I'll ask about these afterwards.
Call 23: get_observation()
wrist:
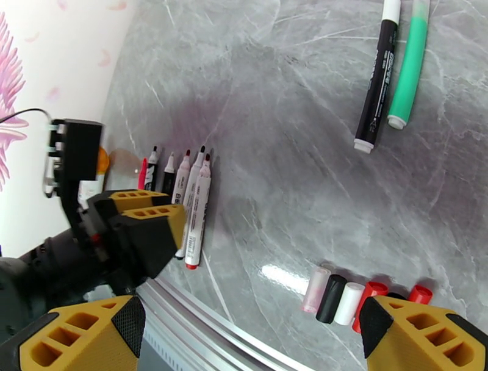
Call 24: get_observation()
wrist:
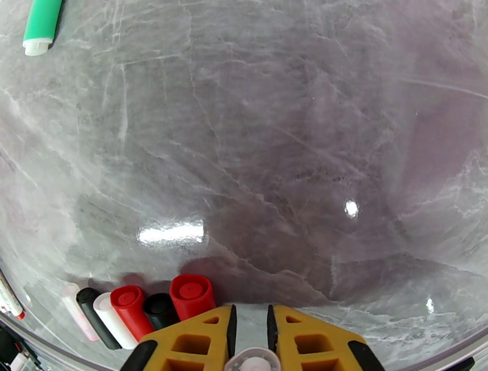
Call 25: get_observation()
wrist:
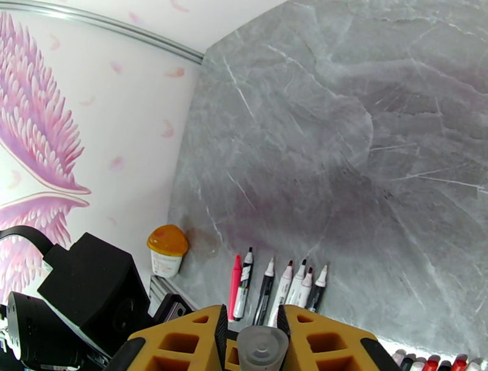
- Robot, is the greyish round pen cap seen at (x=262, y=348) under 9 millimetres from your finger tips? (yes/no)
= No.
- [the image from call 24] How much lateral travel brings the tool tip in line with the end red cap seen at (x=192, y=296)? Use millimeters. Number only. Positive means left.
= 24
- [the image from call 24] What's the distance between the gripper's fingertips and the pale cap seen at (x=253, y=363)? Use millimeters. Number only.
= 33
